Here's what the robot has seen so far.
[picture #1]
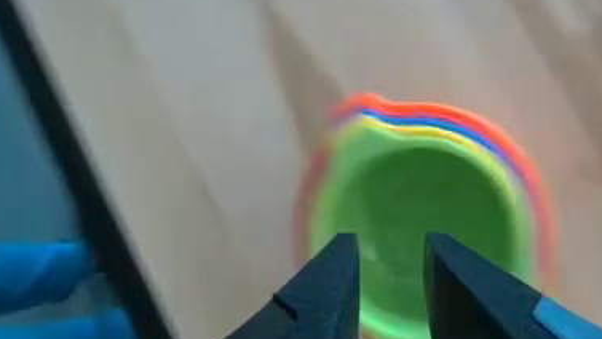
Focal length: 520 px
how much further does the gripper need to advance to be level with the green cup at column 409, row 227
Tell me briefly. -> Around 60 millimetres to go.
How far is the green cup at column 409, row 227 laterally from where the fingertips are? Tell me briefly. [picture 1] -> Approximately 10 millimetres to the right.
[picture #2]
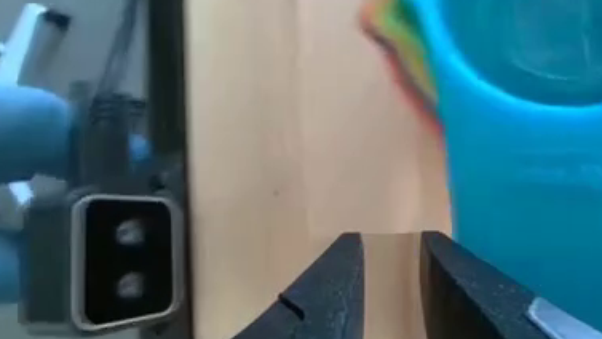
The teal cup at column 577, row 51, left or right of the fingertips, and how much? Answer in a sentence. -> I'd say 40 millimetres to the right.
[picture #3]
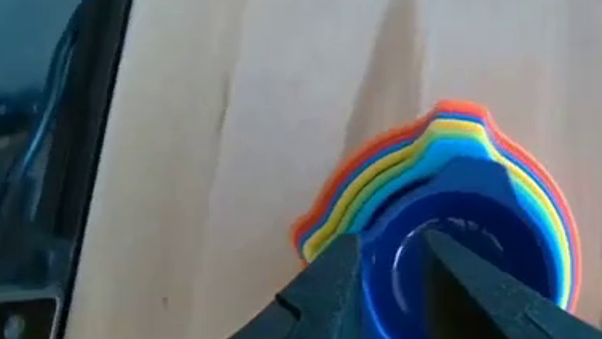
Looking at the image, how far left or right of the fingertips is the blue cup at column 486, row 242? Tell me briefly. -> From here, 30 millimetres to the right.
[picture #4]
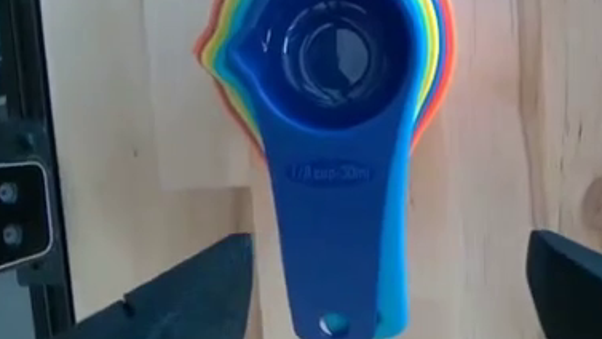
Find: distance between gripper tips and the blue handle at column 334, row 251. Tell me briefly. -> My estimate: 63 millimetres.
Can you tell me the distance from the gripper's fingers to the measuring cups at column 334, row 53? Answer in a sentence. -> The fingertips are 85 millimetres from the measuring cups at column 334, row 53.
